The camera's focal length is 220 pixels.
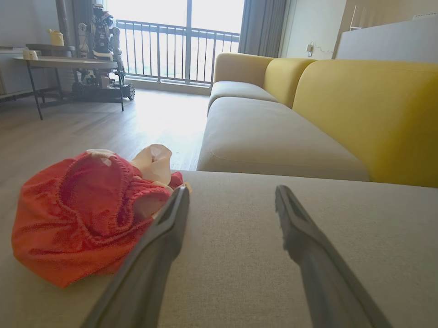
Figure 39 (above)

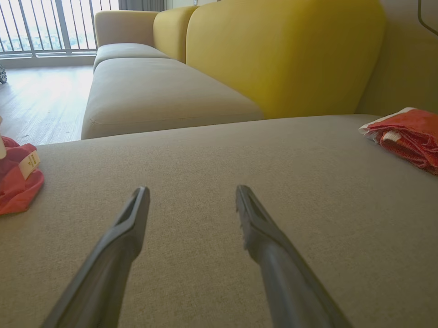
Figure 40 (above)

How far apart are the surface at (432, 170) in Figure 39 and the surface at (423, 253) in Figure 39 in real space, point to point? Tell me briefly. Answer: Roughly 0.532 m in a straight line.
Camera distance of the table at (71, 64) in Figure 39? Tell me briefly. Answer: That's 1.900 m.
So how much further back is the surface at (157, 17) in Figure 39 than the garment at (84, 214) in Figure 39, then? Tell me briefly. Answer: By about 3.392 m.
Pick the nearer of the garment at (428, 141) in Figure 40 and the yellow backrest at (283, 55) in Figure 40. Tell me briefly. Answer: the garment
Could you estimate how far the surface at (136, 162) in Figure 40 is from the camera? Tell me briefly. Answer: 0.318 m from the camera.
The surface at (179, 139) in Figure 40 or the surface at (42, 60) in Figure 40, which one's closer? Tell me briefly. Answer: Looks like the surface at (179, 139) in Figure 40.
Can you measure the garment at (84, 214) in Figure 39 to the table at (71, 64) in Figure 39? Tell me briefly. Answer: It's about 2.156 m.
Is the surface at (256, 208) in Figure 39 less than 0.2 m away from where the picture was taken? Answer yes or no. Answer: no
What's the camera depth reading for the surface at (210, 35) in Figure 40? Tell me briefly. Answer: The surface at (210, 35) in Figure 40 sits about 1.173 m away.
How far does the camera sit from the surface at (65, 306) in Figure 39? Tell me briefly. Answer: It's 0.222 m away.
